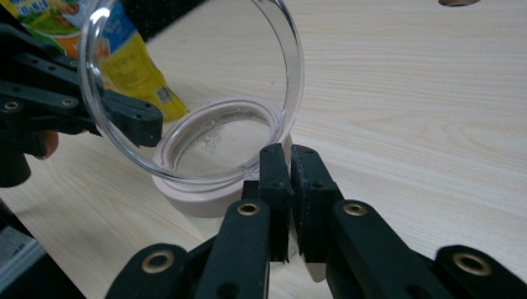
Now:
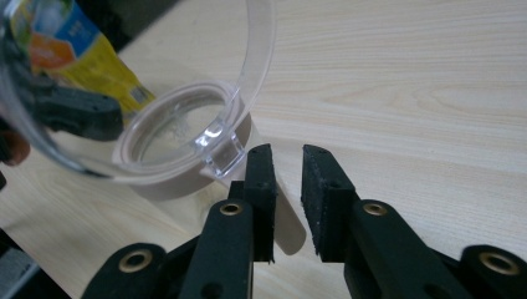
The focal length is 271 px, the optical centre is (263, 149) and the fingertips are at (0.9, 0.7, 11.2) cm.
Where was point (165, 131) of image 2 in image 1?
[199, 141]
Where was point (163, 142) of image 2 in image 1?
[196, 152]
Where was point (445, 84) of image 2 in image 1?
[476, 121]
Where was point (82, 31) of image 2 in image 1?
[120, 29]
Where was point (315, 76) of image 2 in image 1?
[343, 97]
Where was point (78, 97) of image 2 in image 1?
[122, 102]
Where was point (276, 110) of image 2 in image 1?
[303, 127]
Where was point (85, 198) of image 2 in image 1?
[101, 193]
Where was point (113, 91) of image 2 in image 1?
[140, 89]
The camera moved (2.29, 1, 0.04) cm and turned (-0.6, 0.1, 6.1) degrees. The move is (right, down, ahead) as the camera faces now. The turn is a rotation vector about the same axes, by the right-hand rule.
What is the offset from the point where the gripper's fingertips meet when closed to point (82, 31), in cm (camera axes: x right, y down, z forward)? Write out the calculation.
Match in image 1: (120, 29)
Lens distortion: small
Corrected for the turn = (120, 29) rotated by (0.6, -0.1, -6.1) degrees = (107, 42)
Disparity in x = 107 - 82 = 25 px
Pixels from centre = 107 - 263 = -156 px
Depth = (focal length * move right - pixels from centre * move ahead) / disparity = (271 * 2.29 - (-156) * 0.04) / 25 = (620.59 - (-6.24)) / 25 = 626.83 / 25 = 25.1 cm
Right of the camera ~ -16.9 cm
Down from the camera ~ -11.0 cm
From the fingertips = (right, down, depth) - fingertips = (-16.9, -11.0, 25.1) - (0.9, 0.7, 11.2) = (-17.8, -11.7, 13.9) cm
Would the fingertips close on that exact spot? no
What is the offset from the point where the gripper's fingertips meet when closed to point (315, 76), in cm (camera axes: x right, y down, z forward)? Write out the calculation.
Match in image 1: (343, 97)
Lens distortion: small
Corrected for the turn = (343, 97) rotated by (0.6, -0.1, -6.1) degrees = (337, 86)
Disparity in x = 337 - 315 = 22 px
Pixels from centre = 337 - 263 = 74 px
Depth = (focal length * move right - pixels from centre * move ahead) / disparity = (271 * 2.29 - 74 * 0.04) / 22 = (620.59 - 2.96) / 22 = 617.63 / 22 = 28.1 cm
Right of the camera = (x - centre x) * depth / focal length = (315 - 263) * 28.1 / 271 = 5.4 cm
Down from the camera = (y - centre y) * depth / focal length = (76 - 149) * 28.1 / 271 = -7.6 cm
From the fingertips = (right, down, depth) - fingertips = (5.4, -7.6, 28.1) - (0.9, 0.7, 11.2) = (4.5, -8.3, 16.9) cm
Would the fingertips close on that exact spot? no
